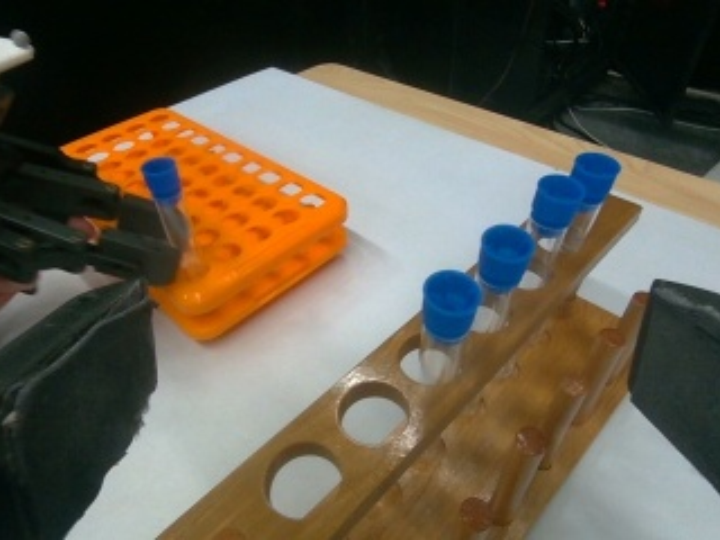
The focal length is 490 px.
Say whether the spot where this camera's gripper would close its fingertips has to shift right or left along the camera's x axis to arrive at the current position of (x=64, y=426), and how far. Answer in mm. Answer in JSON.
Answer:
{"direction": "left", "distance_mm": 44}

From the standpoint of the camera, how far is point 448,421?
160 mm

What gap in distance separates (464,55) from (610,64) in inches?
32.09

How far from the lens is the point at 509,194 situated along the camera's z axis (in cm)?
39.1

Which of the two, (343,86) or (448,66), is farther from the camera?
(448,66)

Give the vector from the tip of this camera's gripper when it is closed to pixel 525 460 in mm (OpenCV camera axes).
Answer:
(49, 55, 47)

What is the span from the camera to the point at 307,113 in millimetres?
521

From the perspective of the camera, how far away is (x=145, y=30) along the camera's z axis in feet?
3.38

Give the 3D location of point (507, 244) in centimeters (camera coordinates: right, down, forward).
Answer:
(4.7, -0.8, 15.9)

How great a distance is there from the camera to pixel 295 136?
48.5 cm

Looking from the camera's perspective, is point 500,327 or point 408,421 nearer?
point 408,421

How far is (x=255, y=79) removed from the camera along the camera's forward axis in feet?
1.98

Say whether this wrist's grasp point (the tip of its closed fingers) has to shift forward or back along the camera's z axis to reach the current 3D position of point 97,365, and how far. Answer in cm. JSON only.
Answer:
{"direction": "back", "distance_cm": 4.3}

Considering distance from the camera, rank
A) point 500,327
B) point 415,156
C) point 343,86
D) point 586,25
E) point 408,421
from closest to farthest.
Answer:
point 408,421
point 500,327
point 415,156
point 343,86
point 586,25

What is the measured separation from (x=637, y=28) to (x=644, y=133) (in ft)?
1.18

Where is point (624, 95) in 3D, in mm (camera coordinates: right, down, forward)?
(1018, -673, 1914)

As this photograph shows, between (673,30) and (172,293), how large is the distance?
173.5 centimetres

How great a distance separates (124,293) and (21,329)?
29.2 centimetres

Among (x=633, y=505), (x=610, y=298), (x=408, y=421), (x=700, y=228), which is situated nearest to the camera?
(x=408, y=421)

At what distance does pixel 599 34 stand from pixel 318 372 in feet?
6.40

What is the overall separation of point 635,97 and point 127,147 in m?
2.02

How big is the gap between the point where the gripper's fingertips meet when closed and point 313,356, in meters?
0.18

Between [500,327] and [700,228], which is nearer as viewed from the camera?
[500,327]

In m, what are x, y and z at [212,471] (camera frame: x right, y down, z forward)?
(-0.071, 0.097, 0.233)

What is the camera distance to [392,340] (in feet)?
0.59

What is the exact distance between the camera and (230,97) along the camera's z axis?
567 millimetres

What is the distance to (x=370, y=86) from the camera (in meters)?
0.61
